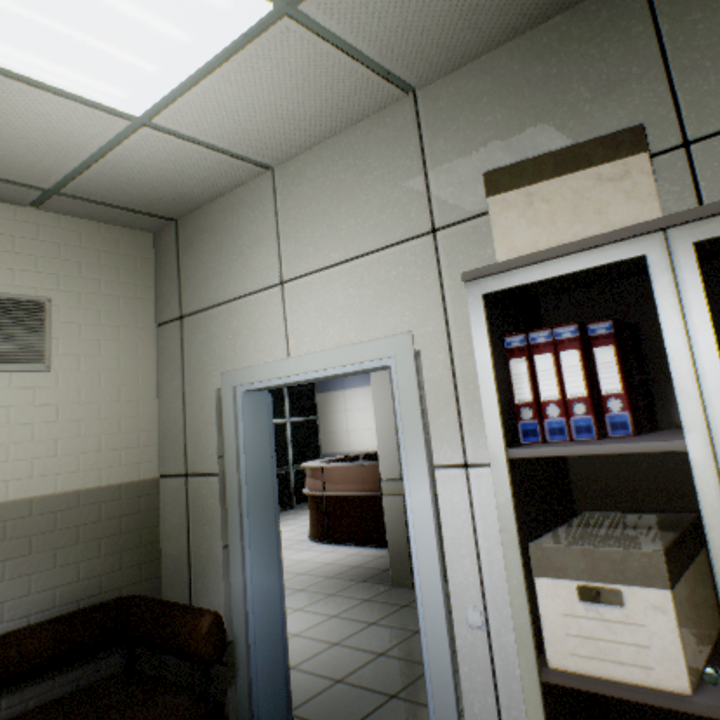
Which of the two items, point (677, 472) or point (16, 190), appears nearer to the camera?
point (677, 472)

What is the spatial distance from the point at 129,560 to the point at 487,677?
7.59 ft

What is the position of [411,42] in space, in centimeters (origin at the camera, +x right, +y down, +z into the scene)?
(21, -128, 211)

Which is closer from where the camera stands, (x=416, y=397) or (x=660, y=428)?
(x=660, y=428)

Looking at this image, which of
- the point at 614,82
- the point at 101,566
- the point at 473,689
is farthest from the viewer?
the point at 101,566

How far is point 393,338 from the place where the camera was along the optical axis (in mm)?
2525

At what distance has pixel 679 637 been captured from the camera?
132cm

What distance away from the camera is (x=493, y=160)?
2.21 meters

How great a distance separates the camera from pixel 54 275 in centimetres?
341

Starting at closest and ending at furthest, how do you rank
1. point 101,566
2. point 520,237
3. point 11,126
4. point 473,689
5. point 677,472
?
1. point 520,237
2. point 677,472
3. point 473,689
4. point 11,126
5. point 101,566

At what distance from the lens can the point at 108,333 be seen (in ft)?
11.9

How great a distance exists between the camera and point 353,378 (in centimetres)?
1357

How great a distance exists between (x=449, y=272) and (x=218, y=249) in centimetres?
170

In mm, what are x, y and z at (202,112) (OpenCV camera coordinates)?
(-728, -1153, 2476)

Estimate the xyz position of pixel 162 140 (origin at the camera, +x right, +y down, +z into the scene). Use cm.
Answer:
(-98, -111, 269)

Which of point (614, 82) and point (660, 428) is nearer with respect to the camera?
point (660, 428)

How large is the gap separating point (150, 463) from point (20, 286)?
4.44ft

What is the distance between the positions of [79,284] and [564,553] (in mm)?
3221

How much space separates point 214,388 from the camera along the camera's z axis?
3416 millimetres

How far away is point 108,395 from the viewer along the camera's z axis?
3584 mm

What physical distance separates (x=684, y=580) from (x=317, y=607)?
5.17 m

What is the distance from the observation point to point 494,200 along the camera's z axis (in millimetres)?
1605

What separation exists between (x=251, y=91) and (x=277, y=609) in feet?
8.91
